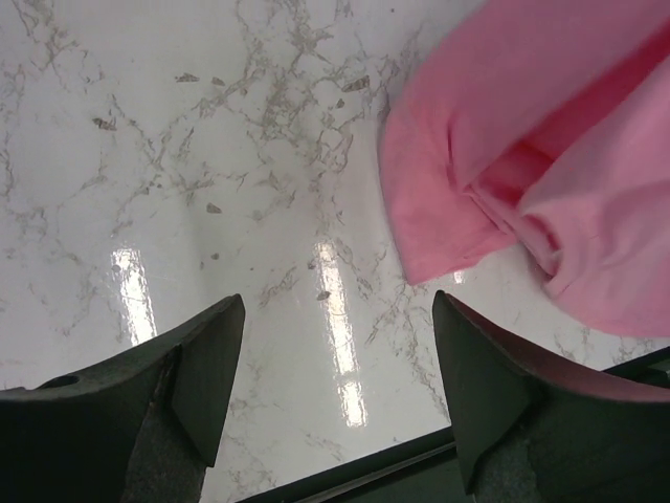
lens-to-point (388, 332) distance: 13.4 inches.
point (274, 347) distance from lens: 12.2 inches.
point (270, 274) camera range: 12.0 inches.
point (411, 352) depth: 13.7 inches.
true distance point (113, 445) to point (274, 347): 9.7 inches.
